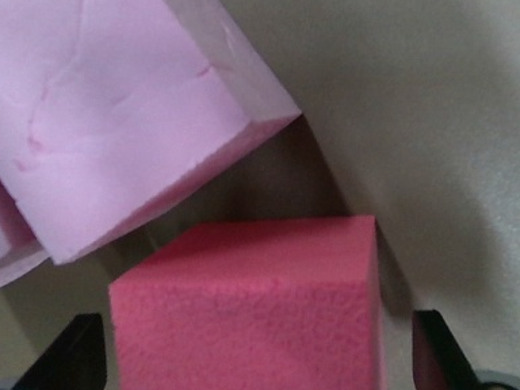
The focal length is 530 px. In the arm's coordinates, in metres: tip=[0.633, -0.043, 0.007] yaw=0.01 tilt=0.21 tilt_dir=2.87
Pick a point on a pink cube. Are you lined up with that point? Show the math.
Pink cube: pixel (247, 327)
Spot straight below the gripper: (259, 320)
Gap right in the picture ≈ 0.010 m (as if seen from straight overhead; perspective puts the point's pixel left of the landing spot)
Gap up in the picture ≈ 0.020 m
Picture right, in the arm's axes = (cos(yaw), sin(yaw)) = (cos(0.01), sin(0.01)) = (1.000, 0.010)
Picture up, in the arm's axes = (-sin(yaw), cos(yaw)) = (-0.010, 1.000)
Move = gap right · picture right + gap up · picture up = 0.010 · (1.000, 0.010) + 0.020 · (-0.010, 1.000) = (0.010, 0.020) m
New position = tip + move = (0.633, -0.043) + (0.010, 0.020) = (0.643, -0.023) m
Distance to move = √(0.010² + 0.020²) = 0.022 m
Lined up (within 0.02 m)? 0.022 ≥ 0.02, so no
